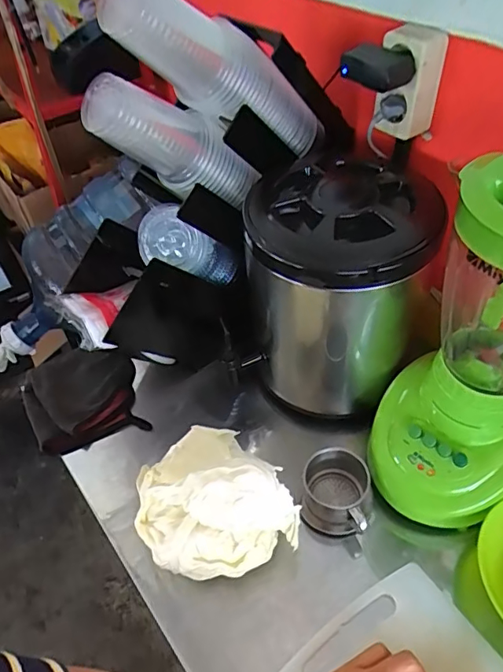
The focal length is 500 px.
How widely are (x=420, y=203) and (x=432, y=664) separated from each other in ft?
1.492

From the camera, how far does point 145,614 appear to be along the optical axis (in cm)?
126.9

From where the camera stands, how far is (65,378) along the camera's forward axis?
734 mm

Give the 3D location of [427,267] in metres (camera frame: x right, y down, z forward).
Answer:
(0.199, -0.076, 0.565)

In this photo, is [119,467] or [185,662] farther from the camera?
[119,467]

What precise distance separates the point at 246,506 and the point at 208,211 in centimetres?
34.1

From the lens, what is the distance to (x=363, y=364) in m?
0.638

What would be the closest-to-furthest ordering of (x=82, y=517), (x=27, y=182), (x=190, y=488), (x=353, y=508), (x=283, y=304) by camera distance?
(x=190, y=488)
(x=353, y=508)
(x=283, y=304)
(x=27, y=182)
(x=82, y=517)

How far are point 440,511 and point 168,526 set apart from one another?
0.969 ft

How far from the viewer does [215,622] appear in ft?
1.705

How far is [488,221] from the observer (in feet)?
1.235

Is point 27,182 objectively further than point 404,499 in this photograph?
Yes

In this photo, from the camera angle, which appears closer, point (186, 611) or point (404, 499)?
point (186, 611)

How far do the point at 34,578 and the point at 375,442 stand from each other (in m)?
1.146

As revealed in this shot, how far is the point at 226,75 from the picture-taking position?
1.721 feet

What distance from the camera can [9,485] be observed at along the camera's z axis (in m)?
1.477

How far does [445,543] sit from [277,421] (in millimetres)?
264

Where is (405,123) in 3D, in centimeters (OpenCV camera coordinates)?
(17.4, -24.0, 56.6)

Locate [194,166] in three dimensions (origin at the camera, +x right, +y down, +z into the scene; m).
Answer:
(-0.063, -0.188, 0.557)

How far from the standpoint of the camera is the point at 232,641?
20.05 inches

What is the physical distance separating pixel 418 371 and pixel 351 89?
1.225ft

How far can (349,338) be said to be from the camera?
2.130 ft

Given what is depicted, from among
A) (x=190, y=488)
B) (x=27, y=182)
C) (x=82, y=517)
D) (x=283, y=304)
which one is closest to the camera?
(x=190, y=488)
